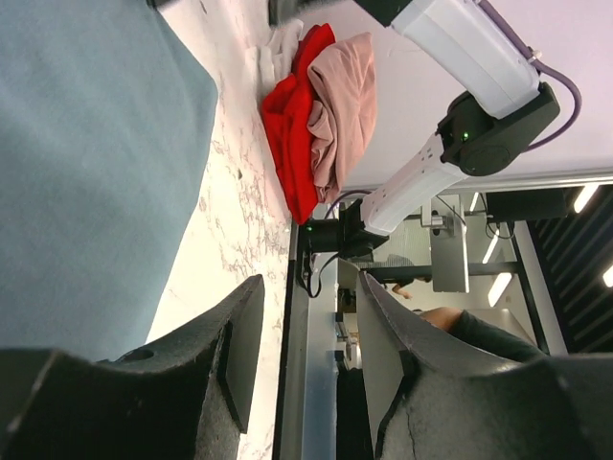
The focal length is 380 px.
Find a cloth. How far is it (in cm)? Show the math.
Position in the image: (341, 74)
Edges: (342, 41), (342, 184)
Apparent size = 184 - 41 = 143 px
Real size ≈ 22.1 cm
Distance from the camera = focal length × real size / apparent size = 380 × 22.1 / 143 = 58.7 cm
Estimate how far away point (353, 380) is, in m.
1.095
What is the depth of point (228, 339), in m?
0.086
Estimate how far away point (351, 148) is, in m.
0.611
